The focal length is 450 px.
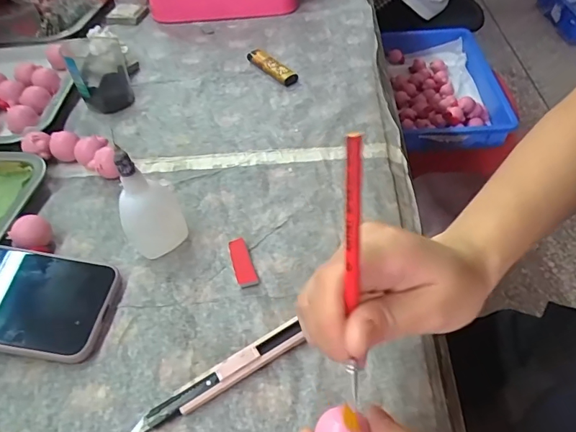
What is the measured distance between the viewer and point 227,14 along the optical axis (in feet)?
2.000

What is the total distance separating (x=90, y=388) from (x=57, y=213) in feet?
0.560

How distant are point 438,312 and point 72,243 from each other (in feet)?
1.010

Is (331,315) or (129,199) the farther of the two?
(129,199)

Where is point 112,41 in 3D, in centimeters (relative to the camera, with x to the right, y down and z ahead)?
(-20.8, -20.7, 52.7)

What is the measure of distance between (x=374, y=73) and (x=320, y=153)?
0.488 feet

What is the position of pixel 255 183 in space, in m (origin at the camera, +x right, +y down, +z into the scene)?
(-0.029, -0.029, 0.401)

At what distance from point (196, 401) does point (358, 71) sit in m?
0.389

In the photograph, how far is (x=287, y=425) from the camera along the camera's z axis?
26.5 cm

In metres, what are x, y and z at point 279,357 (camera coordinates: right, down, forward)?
(-0.006, 0.093, 0.293)

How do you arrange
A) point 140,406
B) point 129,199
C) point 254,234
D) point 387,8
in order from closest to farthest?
point 140,406, point 129,199, point 254,234, point 387,8

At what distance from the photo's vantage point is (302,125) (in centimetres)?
45.3

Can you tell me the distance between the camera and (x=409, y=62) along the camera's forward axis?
1.016 meters

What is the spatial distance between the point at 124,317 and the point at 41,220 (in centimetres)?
11.4

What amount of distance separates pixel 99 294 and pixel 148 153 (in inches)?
6.73

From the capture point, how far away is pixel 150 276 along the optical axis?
1.137ft

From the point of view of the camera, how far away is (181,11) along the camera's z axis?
0.612 meters

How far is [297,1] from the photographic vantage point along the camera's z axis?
0.653 meters

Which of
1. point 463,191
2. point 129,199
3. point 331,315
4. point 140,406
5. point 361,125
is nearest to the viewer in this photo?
point 331,315

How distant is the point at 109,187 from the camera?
1.354ft

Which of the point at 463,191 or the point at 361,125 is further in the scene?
the point at 463,191

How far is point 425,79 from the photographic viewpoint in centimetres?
95.3
